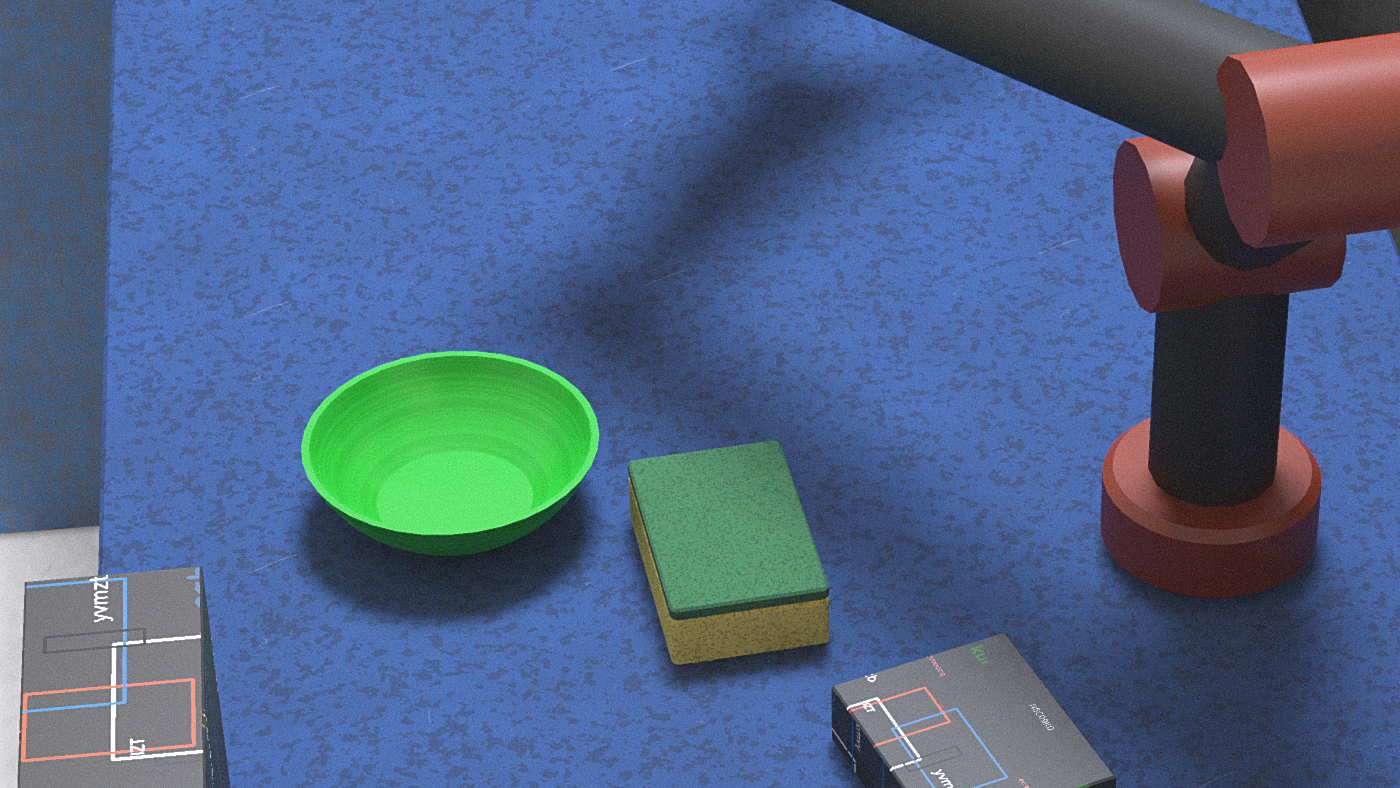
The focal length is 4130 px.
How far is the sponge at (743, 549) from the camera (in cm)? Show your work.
True span ≈ 6.6 cm
Edge pixels: (644, 564), (812, 539)
Span in the image = √((812 - 644)² + (564 - 539)²) = 170 px
Depth = focal length · true span / span in the image = 4130 · 6.6 / 170 = 160.3 cm
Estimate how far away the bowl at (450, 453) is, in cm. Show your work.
True span ≈ 11.8 cm
Edge pixels: (302, 453), (595, 453)
Span in the image = 595 - 302 = 293 px
Depth = focal length · true span / span in the image = 4130 · 11.8 / 293 = 166.3 cm
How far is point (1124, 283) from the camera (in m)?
1.79
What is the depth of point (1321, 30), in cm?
264.1
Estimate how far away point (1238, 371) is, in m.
1.57
